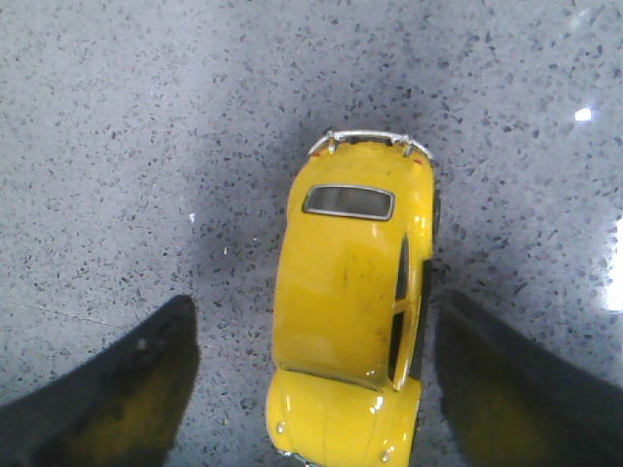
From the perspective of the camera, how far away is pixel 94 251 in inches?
8.02

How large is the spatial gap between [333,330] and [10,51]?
0.197 metres

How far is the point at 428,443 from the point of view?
16.1 centimetres

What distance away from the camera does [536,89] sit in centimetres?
14.9

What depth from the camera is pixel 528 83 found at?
150 millimetres

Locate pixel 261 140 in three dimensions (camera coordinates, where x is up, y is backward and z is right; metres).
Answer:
(0.027, -0.178, -0.019)

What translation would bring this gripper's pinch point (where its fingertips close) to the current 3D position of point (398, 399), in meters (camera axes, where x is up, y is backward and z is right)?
(-0.022, -0.026, 0.026)

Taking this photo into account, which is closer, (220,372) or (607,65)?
(607,65)

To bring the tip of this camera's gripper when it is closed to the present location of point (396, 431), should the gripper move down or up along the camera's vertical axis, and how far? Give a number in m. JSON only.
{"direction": "down", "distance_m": 0.031}

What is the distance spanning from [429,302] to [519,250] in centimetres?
5.9

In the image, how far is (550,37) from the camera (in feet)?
0.484

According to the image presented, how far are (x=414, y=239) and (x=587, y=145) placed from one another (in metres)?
0.060

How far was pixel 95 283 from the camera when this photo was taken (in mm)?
204

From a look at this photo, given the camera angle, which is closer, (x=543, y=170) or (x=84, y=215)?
(x=543, y=170)

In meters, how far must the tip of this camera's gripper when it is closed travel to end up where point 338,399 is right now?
0.033

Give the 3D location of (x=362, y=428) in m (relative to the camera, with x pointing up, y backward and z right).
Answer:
(-0.063, -0.141, 0.015)

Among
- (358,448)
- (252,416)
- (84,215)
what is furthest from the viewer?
(84,215)

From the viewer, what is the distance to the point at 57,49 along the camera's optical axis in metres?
0.209

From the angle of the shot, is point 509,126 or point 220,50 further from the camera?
point 220,50

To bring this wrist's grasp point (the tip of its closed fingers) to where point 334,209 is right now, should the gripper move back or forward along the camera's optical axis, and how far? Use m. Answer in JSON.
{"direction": "forward", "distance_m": 0.020}

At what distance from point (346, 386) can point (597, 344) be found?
76 millimetres

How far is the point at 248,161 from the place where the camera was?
0.180 m

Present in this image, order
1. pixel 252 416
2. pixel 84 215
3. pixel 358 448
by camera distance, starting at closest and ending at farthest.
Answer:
pixel 358 448, pixel 252 416, pixel 84 215

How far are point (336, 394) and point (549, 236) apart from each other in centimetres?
8.0

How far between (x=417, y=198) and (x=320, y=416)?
71mm

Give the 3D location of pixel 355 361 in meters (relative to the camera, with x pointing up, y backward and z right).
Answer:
(-0.040, -0.130, 0.012)

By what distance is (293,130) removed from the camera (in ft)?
0.571
